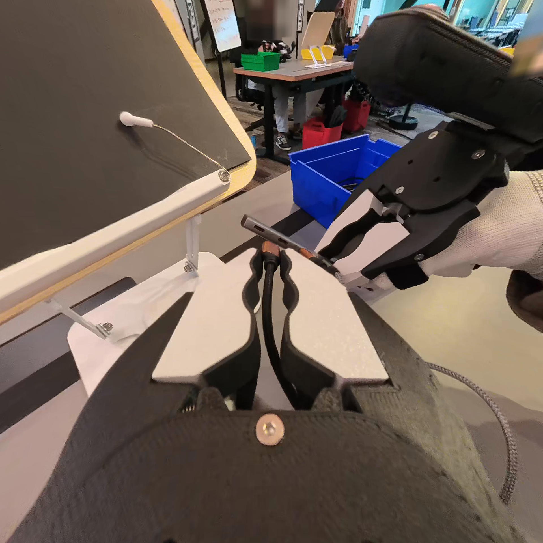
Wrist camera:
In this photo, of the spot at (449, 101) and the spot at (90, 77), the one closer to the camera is the spot at (449, 101).
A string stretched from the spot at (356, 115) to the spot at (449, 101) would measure 135.5 inches.
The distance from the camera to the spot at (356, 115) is 111.6 inches.
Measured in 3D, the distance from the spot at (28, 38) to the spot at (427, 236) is 12.4 inches.
